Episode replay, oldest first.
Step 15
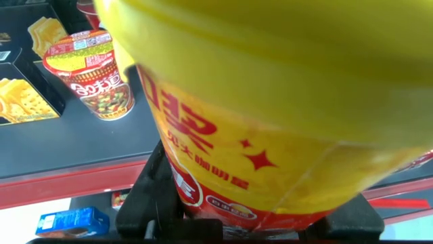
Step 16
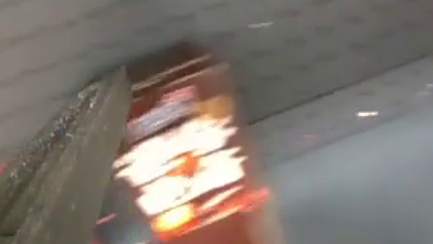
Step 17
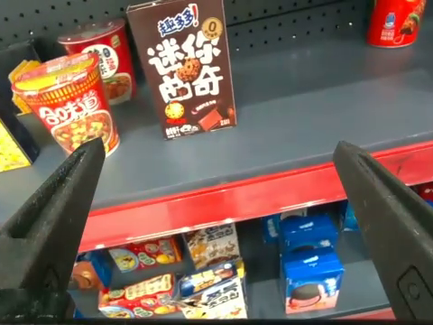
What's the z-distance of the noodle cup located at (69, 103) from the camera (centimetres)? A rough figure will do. 29cm
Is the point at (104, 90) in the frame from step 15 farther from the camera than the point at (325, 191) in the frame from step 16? No
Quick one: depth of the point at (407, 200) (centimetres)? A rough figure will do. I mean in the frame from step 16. 37cm
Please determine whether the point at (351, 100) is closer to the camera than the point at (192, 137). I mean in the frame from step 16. No
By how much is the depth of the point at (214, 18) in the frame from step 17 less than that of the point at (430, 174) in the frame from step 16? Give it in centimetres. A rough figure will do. 11cm
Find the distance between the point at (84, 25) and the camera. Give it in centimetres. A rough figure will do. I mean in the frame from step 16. 34cm
